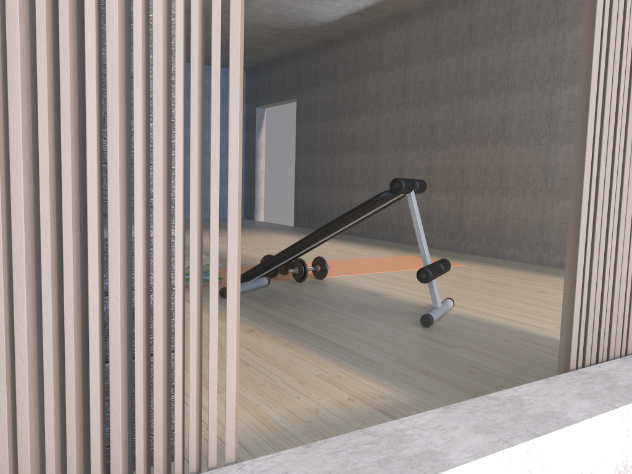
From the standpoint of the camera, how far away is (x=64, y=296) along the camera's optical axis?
0.73m

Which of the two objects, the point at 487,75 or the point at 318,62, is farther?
the point at 318,62

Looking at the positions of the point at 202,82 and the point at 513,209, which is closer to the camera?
the point at 202,82

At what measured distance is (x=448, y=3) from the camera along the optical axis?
19.6ft

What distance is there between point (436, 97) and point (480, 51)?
717 mm

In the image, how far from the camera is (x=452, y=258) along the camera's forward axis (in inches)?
216

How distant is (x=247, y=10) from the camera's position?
6.63m

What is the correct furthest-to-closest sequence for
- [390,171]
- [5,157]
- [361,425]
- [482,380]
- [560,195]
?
[390,171], [560,195], [482,380], [361,425], [5,157]

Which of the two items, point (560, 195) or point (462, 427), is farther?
point (560, 195)

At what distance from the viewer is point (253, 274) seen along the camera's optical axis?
10.8ft

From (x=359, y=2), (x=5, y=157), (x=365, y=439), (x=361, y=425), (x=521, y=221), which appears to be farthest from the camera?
(x=359, y=2)

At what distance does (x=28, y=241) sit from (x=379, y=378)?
1530mm

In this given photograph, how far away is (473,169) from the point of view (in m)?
5.75

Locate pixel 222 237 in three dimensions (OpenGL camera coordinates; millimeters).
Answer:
(-1168, -12, -6835)

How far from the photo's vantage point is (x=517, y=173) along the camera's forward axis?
5.30 meters

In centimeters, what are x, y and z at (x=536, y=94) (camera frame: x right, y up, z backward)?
(205, 133, -511)

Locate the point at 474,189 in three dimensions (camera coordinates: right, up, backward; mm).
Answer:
(1670, 496, -5750)

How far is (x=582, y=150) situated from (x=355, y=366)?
3.85 ft

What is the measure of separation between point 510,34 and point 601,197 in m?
4.50

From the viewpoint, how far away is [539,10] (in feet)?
16.6

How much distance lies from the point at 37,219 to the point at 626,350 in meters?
1.53

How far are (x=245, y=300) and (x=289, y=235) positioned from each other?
13.6ft

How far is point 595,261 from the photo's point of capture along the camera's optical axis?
4.63ft
